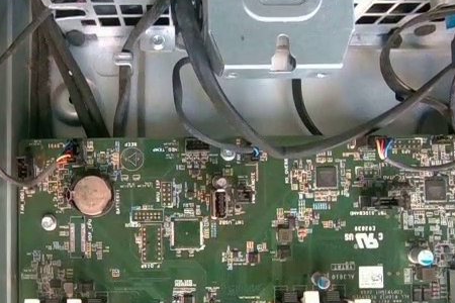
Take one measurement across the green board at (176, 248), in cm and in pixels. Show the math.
Physical size ≈ 22.7 cm
Endpoints: (20, 226), (447, 287)
Apparent size = √((447 − 20)² + (287 − 226)²) = 431 px
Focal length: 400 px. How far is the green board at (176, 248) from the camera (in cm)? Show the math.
Distance = focal length × physical size ÷ apparent size = 400 × 22.7 ÷ 431 = 21.1 cm
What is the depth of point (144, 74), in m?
0.23
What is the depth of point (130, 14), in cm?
20.6
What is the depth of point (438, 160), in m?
0.21
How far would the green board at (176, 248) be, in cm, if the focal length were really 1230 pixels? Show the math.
Distance = focal length × physical size ÷ apparent size = 1230 × 22.7 ÷ 431 = 64.8 cm
